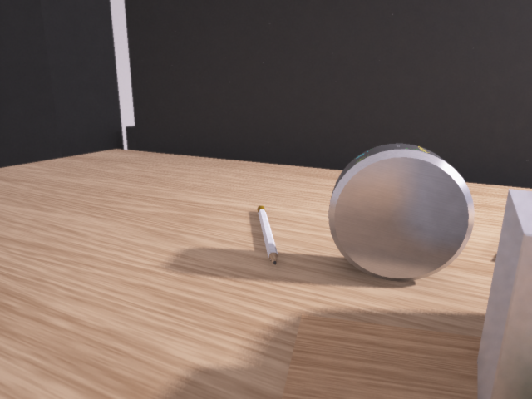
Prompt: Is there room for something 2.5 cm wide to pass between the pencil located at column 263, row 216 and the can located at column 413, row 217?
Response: yes

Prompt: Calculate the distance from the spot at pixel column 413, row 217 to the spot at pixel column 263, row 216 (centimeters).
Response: 15.1

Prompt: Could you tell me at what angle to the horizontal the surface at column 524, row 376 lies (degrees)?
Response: 90

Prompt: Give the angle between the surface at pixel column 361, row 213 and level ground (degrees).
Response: 90

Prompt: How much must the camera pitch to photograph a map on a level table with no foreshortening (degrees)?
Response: 74

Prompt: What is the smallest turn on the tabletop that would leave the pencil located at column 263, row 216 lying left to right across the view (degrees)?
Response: 85

